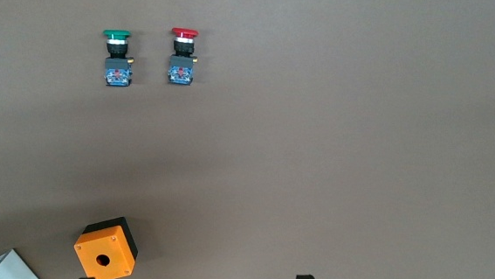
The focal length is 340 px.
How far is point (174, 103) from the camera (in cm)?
53.5
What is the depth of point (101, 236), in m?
0.54
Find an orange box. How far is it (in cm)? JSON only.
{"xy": [106, 248], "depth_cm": 53.9}
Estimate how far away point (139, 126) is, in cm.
54.5
